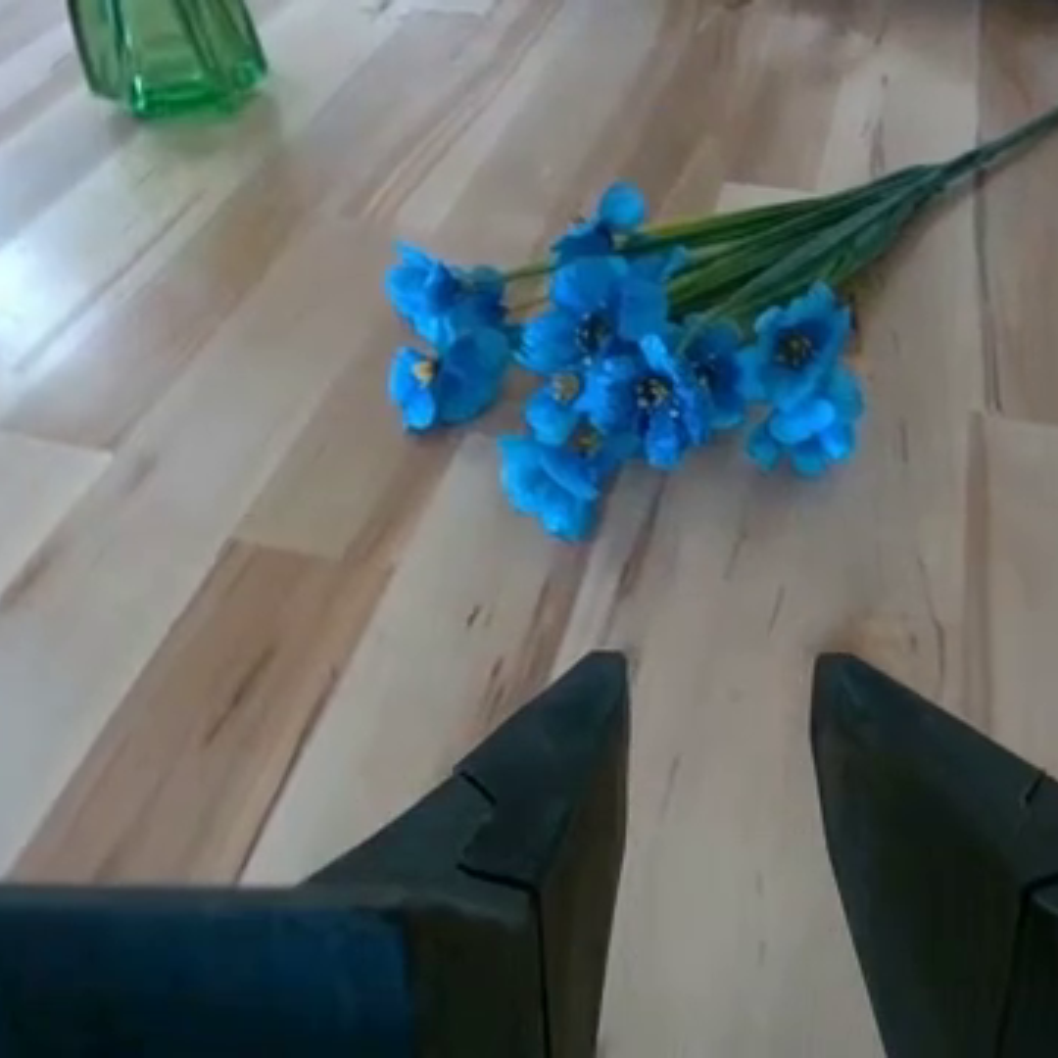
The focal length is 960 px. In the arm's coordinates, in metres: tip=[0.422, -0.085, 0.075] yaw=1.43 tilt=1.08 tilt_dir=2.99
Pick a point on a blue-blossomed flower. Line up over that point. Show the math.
Blue-blossomed flower: pixel (803, 327)
Going straight down, the gripper lands at: (695, 955)
Gap right in the picture ≈ 0.031 m
Gap up in the picture ≈ 0.140 m
Picture right, in the arm's axes = (cos(yaw), sin(yaw)) = (cos(1.43), sin(1.43)) = (0.140, 0.990)
Picture up, in the arm's axes = (-sin(yaw), cos(yaw)) = (-0.990, 0.140)
Move = gap right · picture right + gap up · picture up = 0.031 · (0.140, 0.990) + 0.140 · (-0.990, 0.140) = (-0.134, 0.050) m
New position = tip + move = (0.422, -0.085) + (-0.134, 0.050) = (0.288, -0.035) m
Length of the move = √((-0.134)² + 0.050²) = 0.143 m
Lined up before the move (within 0.02 m)? 0.143 ≥ 0.02, so no
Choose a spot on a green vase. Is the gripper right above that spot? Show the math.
Green vase: pixel (171, 54)
Going straight down, the gripper lands at: (695, 955)
Gap right in the picture ≈ -0.179 m
Gap up in the picture ≈ 0.299 m
Picture right, in the arm's axes = (cos(yaw), sin(yaw)) = (cos(1.43), sin(1.43)) = (0.140, 0.990)
Picture up, in the arm's axes = (-sin(yaw), cos(yaw)) = (-0.990, 0.140)
Move = gap right · picture right + gap up · picture up = -0.179 · (0.140, 0.990) + 0.299 · (-0.990, 0.140) = (-0.321, -0.135) m
New position = tip + move = (0.422, -0.085) + (-0.321, -0.135) = (0.101, -0.220) m
Length of the move = √((-0.321)² + (-0.135)²) = 0.348 m
Lined up (within 0.02 m)? 0.348 ≥ 0.02, so no
